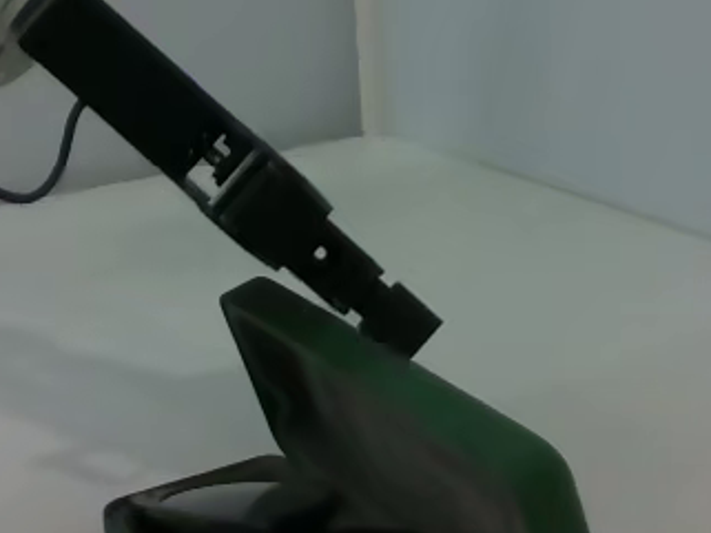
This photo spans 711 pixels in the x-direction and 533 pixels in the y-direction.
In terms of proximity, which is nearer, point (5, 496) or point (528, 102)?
point (5, 496)

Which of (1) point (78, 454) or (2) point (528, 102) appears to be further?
(2) point (528, 102)

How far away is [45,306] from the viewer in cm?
69.6

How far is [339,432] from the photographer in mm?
402

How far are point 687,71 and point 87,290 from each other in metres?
0.334

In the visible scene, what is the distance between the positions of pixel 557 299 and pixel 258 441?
0.191 m

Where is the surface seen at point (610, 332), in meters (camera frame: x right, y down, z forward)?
(0.117, 0.031, 0.619)

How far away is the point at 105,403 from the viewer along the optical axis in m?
0.581

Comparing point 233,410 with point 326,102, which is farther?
point 326,102

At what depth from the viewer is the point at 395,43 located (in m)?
0.945

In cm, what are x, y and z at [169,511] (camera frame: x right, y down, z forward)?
(-6.1, 8.1, 44.5)

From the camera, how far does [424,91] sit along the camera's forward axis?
92.7 centimetres

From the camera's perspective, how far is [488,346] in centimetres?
61.4

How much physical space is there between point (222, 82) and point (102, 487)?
1.586ft

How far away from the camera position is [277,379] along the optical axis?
42.3cm

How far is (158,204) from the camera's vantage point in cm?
85.6

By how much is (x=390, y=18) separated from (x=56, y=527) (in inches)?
21.54
